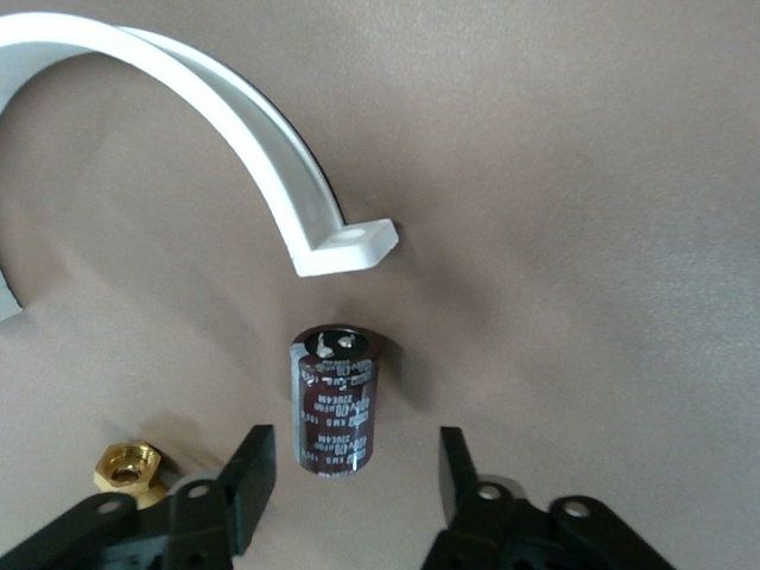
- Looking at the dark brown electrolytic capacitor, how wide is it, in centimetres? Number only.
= 2.7
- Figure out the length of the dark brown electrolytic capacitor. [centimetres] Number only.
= 5.2
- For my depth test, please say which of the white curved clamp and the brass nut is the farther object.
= brass nut
